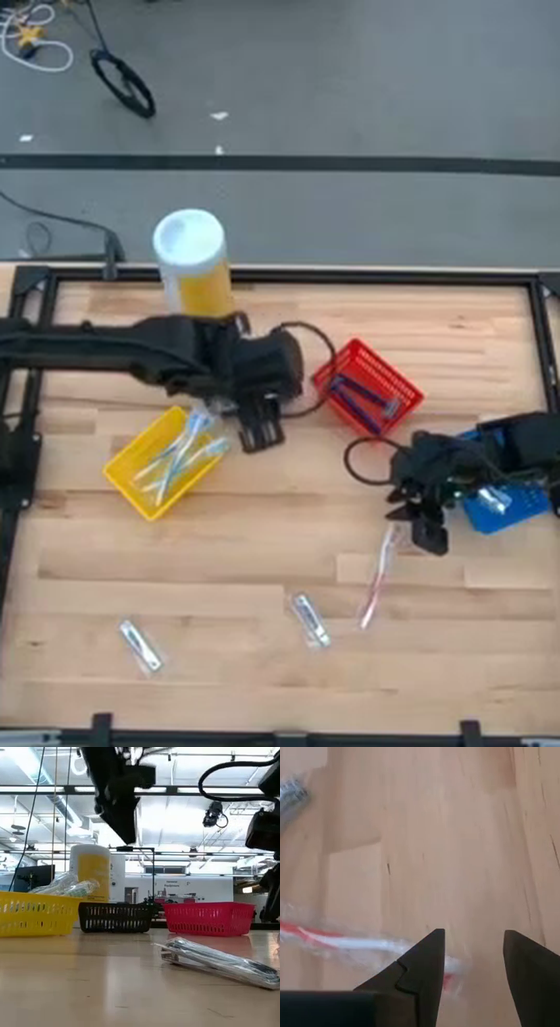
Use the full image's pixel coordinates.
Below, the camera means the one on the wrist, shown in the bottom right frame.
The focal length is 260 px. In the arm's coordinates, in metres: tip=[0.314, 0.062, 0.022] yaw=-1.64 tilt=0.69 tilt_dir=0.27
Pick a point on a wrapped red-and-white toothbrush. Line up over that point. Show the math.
Wrapped red-and-white toothbrush: pixel (319, 937)
Where the gripper would land: (490, 946)
Error right in the image: about -0.105 m
Error up in the image: about 0.007 m
Image right, in the arm's axes = (cos(yaw), sin(yaw)) = (cos(-1.64), sin(-1.64)) = (-0.069, -0.998)
Image up, in the arm's axes = (-sin(yaw), cos(yaw)) = (0.998, -0.069)
Move = error right * image right + error up * image up = -0.105 * (-0.069, -0.998) + 0.007 * (0.998, -0.069) = (0.014, 0.104) m
Target = tip + move = (0.314, 0.062) + (0.014, 0.104) = (0.328, 0.166) m
Distance to move = sqrt(0.014^2 + 0.104^2) = 0.105 m
Lined up already (within 0.02 m)? 0.105 >= 0.02, so no
